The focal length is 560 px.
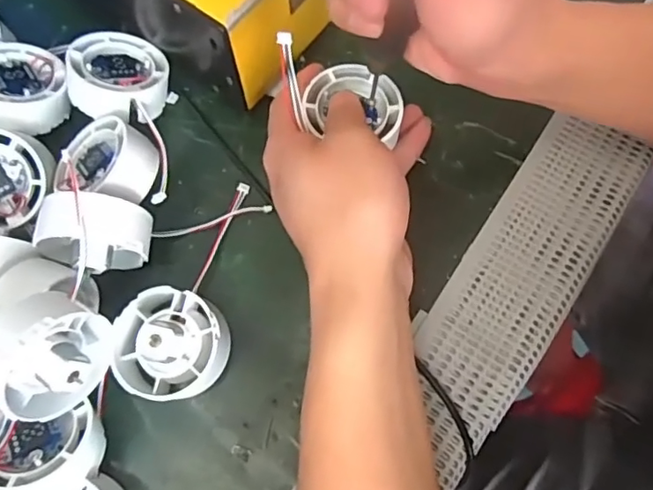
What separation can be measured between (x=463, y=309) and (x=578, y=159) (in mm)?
113

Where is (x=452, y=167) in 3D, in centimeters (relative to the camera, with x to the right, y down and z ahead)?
(7.3, -4.5, 32.2)

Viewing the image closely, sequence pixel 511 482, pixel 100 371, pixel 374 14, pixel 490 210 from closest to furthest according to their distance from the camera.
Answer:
pixel 374 14
pixel 100 371
pixel 490 210
pixel 511 482

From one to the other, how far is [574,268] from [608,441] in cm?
20.8

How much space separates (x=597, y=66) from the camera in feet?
0.770

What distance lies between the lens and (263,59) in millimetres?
316

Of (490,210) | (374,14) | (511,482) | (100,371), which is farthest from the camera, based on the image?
(511,482)

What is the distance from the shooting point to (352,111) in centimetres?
28.1

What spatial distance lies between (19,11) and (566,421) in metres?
0.550

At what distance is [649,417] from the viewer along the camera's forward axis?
1.383 ft

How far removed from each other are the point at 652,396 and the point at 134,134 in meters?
0.416

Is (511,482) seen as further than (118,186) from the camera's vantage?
Yes

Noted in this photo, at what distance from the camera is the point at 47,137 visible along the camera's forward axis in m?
0.327

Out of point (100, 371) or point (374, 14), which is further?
point (100, 371)

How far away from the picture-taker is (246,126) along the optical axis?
0.337m

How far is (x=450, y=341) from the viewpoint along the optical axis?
0.939 ft

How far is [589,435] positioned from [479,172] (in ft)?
0.845

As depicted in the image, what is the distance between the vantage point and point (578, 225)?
12.00 inches

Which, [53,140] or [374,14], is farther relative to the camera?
[53,140]

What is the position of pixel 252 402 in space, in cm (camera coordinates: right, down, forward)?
(-3.7, 8.0, 28.4)

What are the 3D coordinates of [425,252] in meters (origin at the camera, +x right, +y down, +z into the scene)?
(0.054, 0.004, 0.303)

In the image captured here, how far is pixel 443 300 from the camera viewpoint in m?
0.295

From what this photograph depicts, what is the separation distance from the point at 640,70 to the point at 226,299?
0.229 metres
